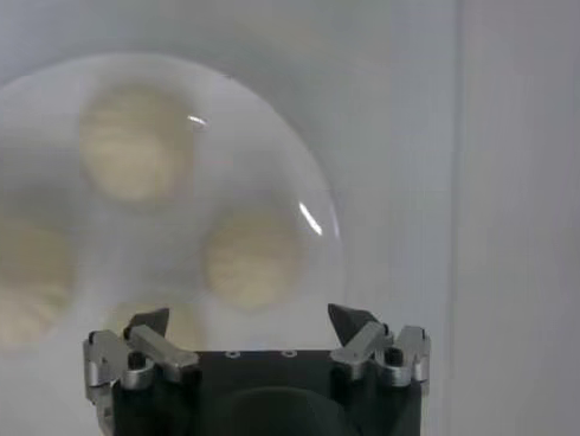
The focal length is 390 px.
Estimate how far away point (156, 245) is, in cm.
29.5
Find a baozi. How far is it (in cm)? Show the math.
Pixel: (252, 260)
Endpoints: (243, 212), (262, 306)
Apparent size = √((262 - 243)² + (306 - 212)²) = 96 px
True size ≈ 8.0 cm
Distance = focal length · true size / apparent size = 390 · 8.0 / 96 = 32.5 cm
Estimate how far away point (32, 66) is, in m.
0.267
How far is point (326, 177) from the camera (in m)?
0.366
